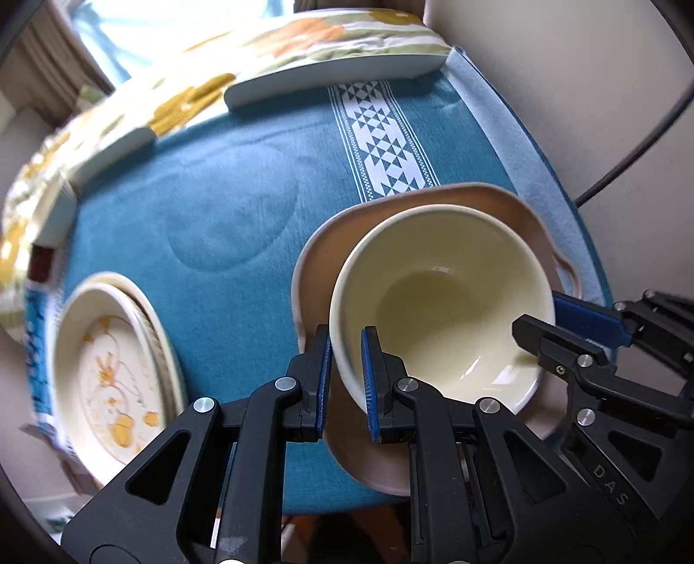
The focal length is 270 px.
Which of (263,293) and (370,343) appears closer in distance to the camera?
(370,343)

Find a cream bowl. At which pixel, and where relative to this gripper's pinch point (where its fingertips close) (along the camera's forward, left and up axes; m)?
(443, 304), offset (0.018, -0.056, 0.013)

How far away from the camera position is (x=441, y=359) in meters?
0.14

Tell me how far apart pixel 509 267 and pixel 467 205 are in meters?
0.04

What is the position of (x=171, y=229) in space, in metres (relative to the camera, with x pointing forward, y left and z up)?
(0.204, 0.161, 0.034)

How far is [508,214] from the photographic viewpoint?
130 millimetres

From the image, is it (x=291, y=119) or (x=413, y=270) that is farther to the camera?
(x=291, y=119)

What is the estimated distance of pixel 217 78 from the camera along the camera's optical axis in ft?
1.82

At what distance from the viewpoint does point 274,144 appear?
0.751 feet

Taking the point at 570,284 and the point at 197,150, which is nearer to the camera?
the point at 570,284

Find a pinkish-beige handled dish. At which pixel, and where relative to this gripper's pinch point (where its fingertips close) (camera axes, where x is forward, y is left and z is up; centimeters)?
(499, 200), offset (-0.2, -8.5, 7.2)

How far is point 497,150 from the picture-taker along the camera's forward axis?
20.5 cm

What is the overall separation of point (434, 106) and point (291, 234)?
20.2 cm

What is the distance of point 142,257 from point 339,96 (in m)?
0.26

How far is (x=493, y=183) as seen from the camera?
0.20 m

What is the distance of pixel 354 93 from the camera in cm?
24.6

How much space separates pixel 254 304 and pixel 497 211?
168mm

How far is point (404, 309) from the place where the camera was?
0.15 metres

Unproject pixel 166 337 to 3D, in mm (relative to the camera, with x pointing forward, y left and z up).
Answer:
(140, 117, -46)
